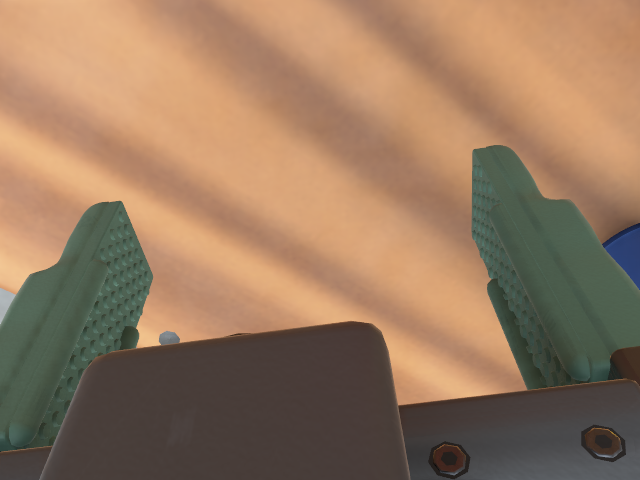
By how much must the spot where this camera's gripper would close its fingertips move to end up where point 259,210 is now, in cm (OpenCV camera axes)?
(-1.8, -0.5, 5.6)

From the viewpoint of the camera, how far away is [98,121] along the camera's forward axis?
0.192m

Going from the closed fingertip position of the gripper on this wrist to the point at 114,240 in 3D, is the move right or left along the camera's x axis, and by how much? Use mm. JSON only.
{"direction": "left", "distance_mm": 48}

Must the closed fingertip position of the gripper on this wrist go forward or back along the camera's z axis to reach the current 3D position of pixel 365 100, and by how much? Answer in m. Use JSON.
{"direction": "forward", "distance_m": 0.032}

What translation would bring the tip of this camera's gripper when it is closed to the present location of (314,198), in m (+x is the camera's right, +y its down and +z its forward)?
(0.003, -0.009, 0.054)

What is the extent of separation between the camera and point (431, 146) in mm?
201

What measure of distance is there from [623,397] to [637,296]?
3.3 cm

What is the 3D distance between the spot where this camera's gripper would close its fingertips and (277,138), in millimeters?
50

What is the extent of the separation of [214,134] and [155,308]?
0.088 metres

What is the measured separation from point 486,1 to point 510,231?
0.301 ft

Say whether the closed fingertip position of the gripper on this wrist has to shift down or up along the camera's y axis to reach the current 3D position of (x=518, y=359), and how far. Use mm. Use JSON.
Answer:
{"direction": "down", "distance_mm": 32}

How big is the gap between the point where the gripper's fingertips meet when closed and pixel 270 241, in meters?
0.067

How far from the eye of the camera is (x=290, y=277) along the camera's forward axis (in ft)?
0.768

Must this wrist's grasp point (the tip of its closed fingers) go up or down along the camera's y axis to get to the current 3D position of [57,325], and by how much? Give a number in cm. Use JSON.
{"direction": "down", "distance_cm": 2.4}

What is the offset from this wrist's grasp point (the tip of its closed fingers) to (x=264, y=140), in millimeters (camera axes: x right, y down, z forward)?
(-15, -29, 40)

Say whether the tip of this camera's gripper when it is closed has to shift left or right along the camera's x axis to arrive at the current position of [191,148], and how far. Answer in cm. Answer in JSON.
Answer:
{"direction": "left", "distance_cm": 4.1}

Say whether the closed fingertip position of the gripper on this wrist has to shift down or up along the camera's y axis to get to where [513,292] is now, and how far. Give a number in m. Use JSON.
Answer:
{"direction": "down", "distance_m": 0.018}

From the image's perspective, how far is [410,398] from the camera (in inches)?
11.09

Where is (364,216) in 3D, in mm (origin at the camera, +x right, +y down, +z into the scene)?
(17, -9, 217)

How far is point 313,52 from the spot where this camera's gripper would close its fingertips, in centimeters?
5.8
